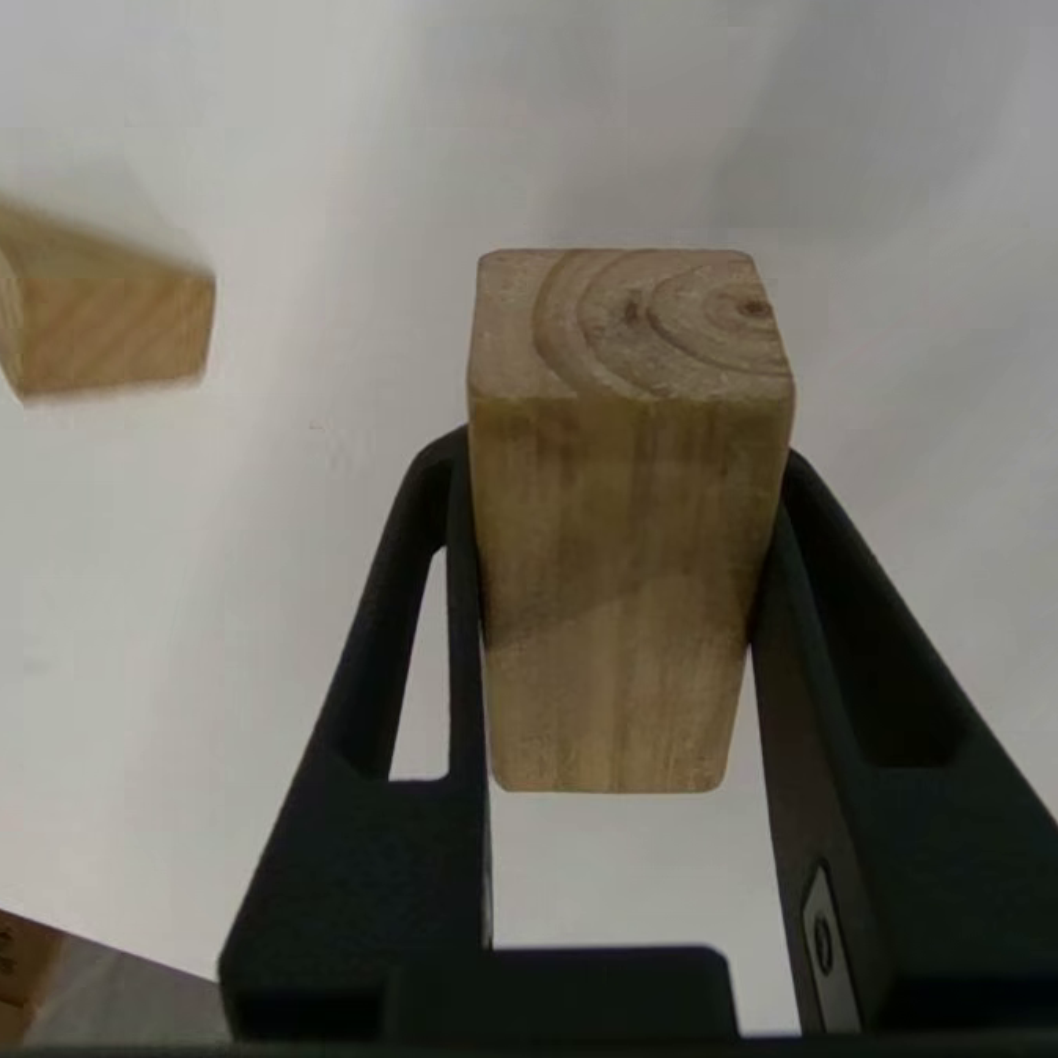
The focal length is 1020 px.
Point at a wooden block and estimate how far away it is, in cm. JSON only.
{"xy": [628, 352], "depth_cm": 9.2}
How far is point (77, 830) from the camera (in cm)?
32.5
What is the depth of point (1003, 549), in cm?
21.1
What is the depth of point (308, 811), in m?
0.072
